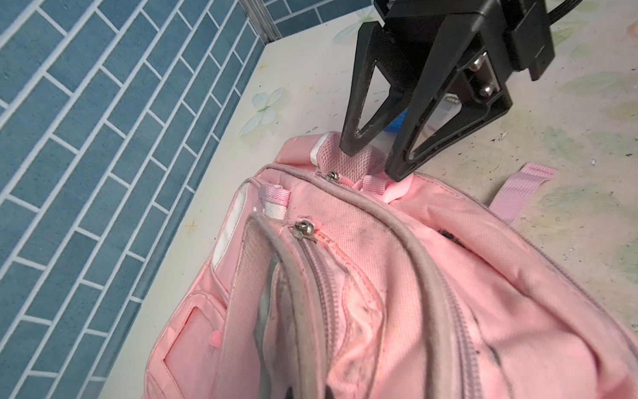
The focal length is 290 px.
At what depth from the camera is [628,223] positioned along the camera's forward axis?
0.797 feet

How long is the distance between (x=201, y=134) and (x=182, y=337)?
0.40 meters

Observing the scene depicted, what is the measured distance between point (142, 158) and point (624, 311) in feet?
2.02

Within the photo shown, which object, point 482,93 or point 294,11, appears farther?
point 294,11

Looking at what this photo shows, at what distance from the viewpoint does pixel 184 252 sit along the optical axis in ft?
1.56

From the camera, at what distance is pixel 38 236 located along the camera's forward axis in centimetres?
37.2

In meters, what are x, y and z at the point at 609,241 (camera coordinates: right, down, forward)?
(0.235, 0.032, 0.242)

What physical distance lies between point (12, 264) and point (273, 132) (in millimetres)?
405

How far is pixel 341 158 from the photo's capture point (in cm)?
24.0

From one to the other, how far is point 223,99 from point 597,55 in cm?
59.7

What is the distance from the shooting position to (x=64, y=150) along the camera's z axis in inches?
15.78

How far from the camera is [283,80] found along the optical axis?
1.982 ft

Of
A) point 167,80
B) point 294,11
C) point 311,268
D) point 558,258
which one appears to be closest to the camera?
point 311,268

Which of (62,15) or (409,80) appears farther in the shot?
(62,15)

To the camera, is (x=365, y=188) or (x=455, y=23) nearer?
(x=455, y=23)

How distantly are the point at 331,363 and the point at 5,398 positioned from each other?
1.683 ft

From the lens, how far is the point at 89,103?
43.0 centimetres

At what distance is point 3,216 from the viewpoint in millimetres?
344

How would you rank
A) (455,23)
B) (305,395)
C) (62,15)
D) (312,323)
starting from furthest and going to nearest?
(62,15) → (455,23) → (312,323) → (305,395)

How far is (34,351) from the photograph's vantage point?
1.184 ft

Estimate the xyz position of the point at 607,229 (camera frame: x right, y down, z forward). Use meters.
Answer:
(0.237, 0.024, 0.247)

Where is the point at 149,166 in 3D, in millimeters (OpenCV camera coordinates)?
(-300, -52, 504)

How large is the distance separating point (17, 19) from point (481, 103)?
1.749 feet
